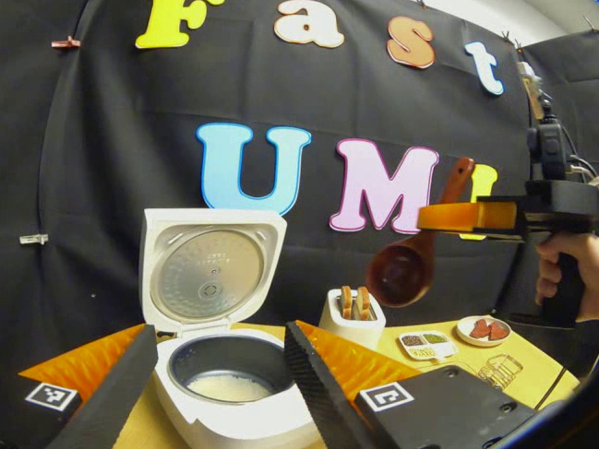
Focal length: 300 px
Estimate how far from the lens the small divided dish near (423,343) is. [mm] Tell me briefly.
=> Depth: 719 mm.
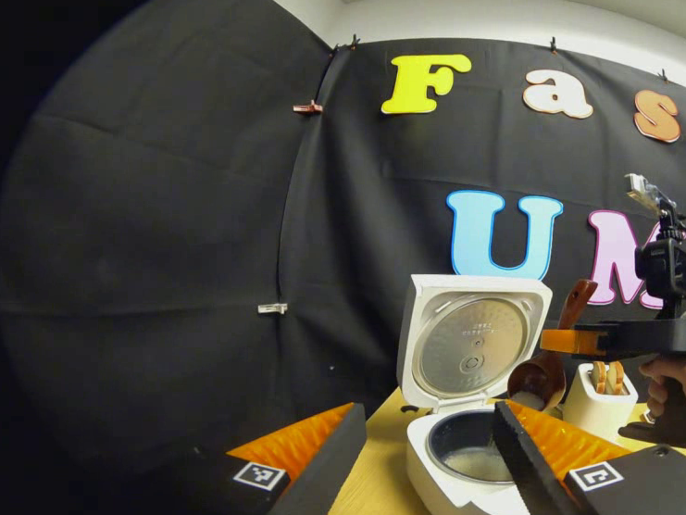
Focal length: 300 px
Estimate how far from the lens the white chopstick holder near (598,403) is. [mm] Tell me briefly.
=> Depth: 330 mm.
